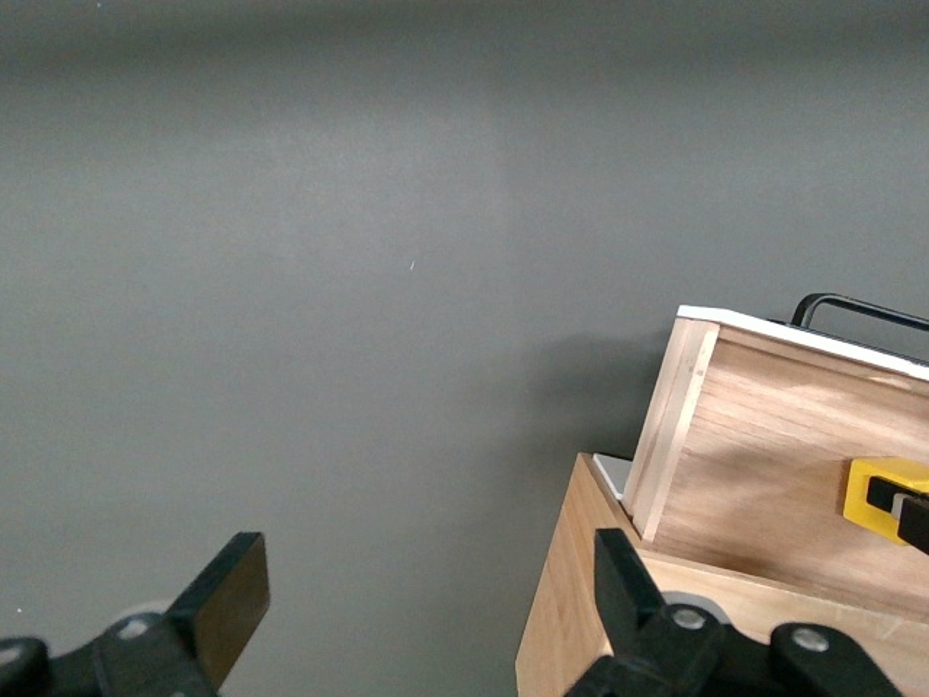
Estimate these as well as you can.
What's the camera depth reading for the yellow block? 408 mm.
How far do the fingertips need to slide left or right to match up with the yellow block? I'd say 323 mm to the right.
